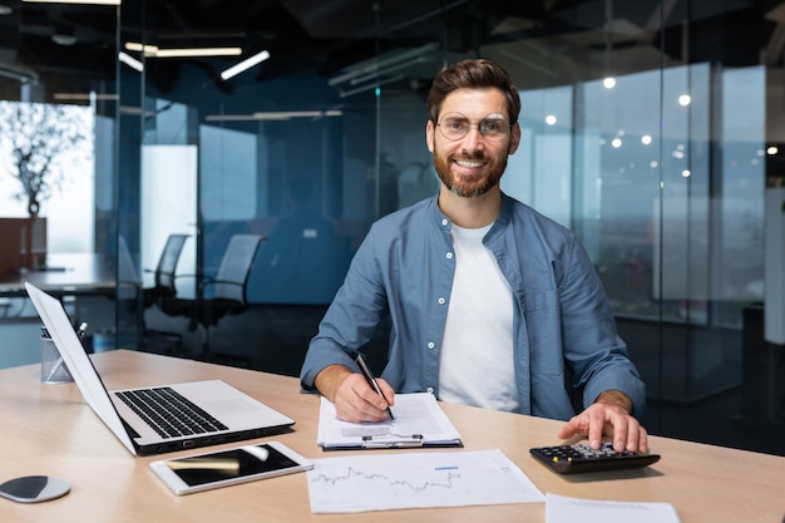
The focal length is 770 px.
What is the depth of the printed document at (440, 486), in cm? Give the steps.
Edge pixels: (306, 486), (525, 474)
Actual size ≈ 33.2 cm
Size in pixels = √((525 - 306)² + (486 - 474)²) = 219 px
Depth = focal length × actual size / size in pixels = 770 × 33.2 / 219 = 116.7 cm
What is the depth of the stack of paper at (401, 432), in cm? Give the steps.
Edge pixels: (317, 434), (457, 431)
Actual size ≈ 26.0 cm
Size in pixels = √((457 - 317)² + (434 - 431)²) = 140 px
Depth = focal length × actual size / size in pixels = 770 × 26.0 / 140 = 143.0 cm
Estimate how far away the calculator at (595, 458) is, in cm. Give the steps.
Edge pixels: (542, 464), (659, 454)
Actual size ≈ 18.7 cm
Size in pixels = √((659 - 542)² + (464 - 454)²) = 117 px
Depth = focal length × actual size / size in pixels = 770 × 18.7 / 117 = 123.1 cm
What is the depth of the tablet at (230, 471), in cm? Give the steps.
Edge pixels: (160, 480), (301, 456)
Actual size ≈ 22.7 cm
Size in pixels = √((301 - 160)² + (480 - 456)²) = 143 px
Depth = focal length × actual size / size in pixels = 770 × 22.7 / 143 = 122.2 cm
